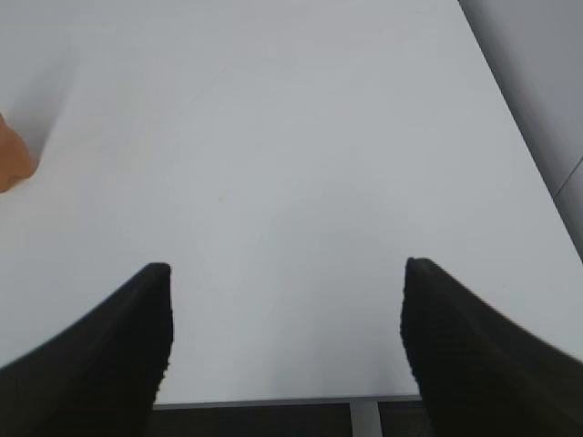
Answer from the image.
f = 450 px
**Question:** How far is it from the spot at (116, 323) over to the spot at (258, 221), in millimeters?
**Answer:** Approximately 335 mm.

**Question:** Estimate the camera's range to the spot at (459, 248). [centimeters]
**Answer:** 40.5 cm or so.

